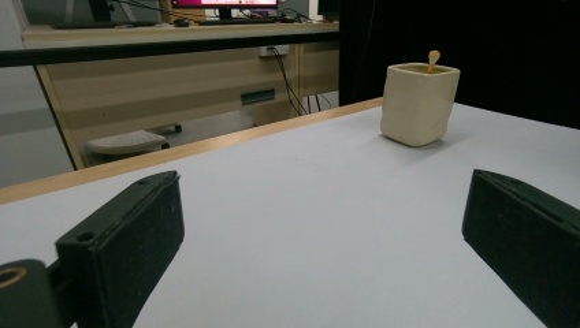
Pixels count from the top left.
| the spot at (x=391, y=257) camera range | 24.5 cm |
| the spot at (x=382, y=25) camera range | 130.9 cm |
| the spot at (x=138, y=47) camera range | 97.1 cm |
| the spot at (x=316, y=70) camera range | 175.1 cm |
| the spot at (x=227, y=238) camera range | 26.8 cm |
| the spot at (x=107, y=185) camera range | 35.2 cm |
